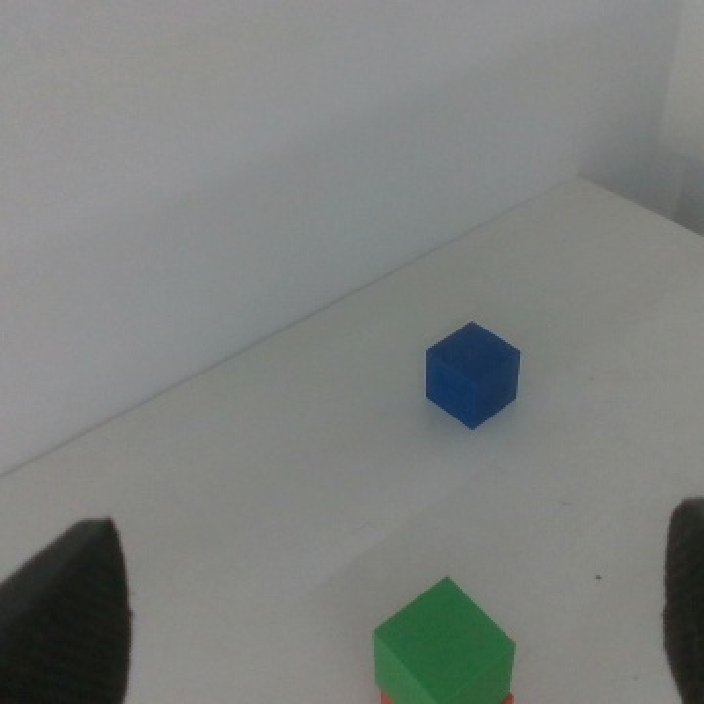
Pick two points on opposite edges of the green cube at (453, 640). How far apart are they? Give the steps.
Physical size ~ 6.8 cm
Edge pixels: (374, 640), (511, 640)
Size in pixels = 511 - 374 = 137 px
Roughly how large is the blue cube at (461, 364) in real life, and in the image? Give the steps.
Physical size ~ 7.5 cm
Edge pixels: (434, 345), (510, 400)
Size in pixels = sqrt((510 - 434)**2 + (400 - 345)**2) = 94 px
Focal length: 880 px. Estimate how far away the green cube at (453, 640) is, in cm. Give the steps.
Distance from the camera = focal length * physical size / size in pixels = 880 * 6.8 / 137 = 43.7 cm
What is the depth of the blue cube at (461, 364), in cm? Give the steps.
Distance from the camera = focal length * physical size / size in pixels = 880 * 7.5 / 94 = 70.2 cm
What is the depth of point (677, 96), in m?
0.96
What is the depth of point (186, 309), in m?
0.69
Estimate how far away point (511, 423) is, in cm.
68.9
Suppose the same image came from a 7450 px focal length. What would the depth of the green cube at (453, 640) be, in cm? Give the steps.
Distance from the camera = focal length * physical size / size in pixels = 7450 * 6.8 / 137 = 369.8 cm
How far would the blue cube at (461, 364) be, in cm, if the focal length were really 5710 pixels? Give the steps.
Distance from the camera = focal length * physical size / size in pixels = 5710 * 7.5 / 94 = 455.6 cm
